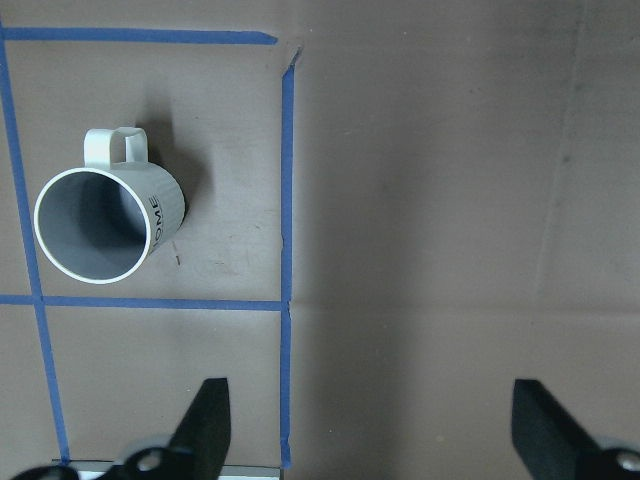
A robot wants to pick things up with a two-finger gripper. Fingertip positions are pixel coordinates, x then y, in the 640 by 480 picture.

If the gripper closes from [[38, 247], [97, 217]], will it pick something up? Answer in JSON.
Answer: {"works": true}

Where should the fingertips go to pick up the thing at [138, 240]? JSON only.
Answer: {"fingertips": [[131, 214], [185, 191]]}

